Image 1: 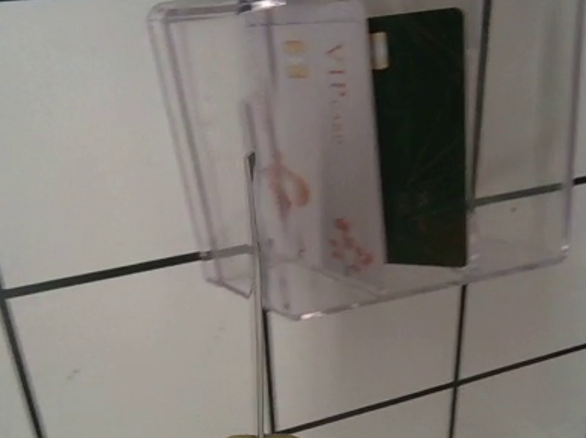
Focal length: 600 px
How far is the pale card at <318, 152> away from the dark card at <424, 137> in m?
roughly 0.034 m
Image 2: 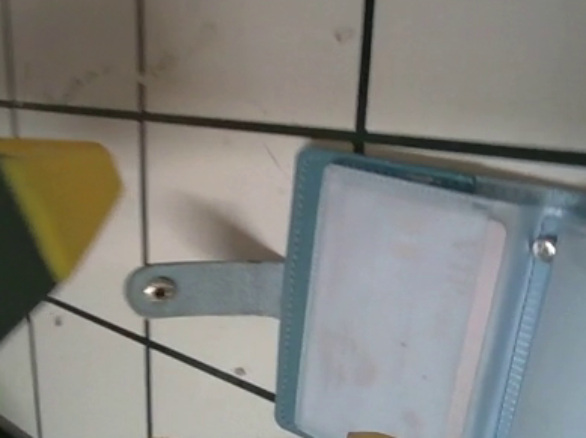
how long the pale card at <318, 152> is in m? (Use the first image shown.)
roughly 0.091 m
